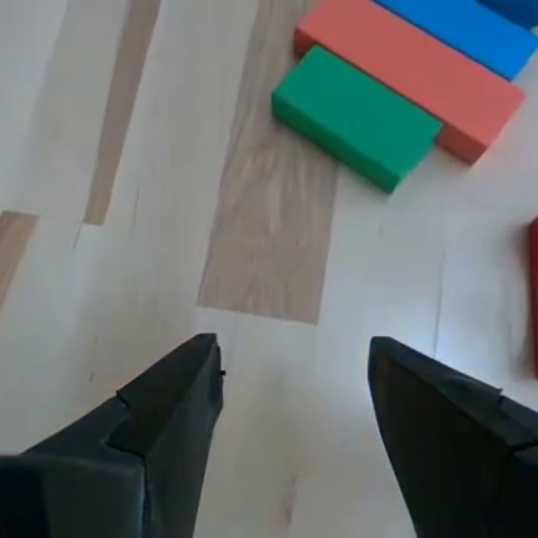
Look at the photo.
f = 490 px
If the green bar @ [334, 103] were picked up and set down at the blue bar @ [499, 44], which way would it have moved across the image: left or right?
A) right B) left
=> A
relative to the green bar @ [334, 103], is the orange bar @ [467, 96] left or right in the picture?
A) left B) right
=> B
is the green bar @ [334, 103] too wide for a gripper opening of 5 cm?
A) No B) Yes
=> A
